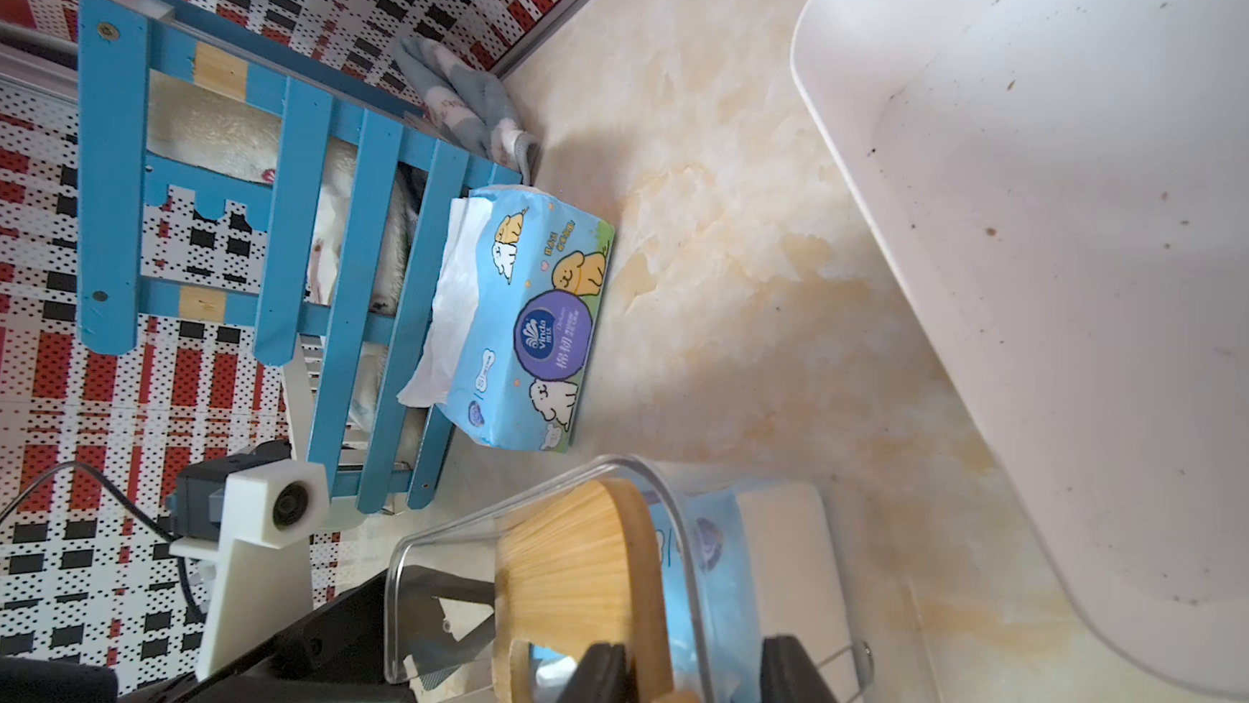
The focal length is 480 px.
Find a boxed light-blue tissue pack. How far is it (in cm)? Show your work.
Pixel: (527, 252)
Endpoints: (479, 441), (546, 193)
Size in the image = √((546 - 479)² + (441 - 193)²) = 257 px
Physical size ≈ 13.4 cm
Depth = focal length × physical size / size in the image = 480 × 13.4 / 257 = 25.0 cm
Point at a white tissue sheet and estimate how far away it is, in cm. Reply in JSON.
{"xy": [470, 213], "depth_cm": 30.2}
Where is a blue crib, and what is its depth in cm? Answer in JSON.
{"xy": [168, 37], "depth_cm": 23.5}
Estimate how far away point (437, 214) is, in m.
0.347
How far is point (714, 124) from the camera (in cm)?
25.0
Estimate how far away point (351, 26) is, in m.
0.477
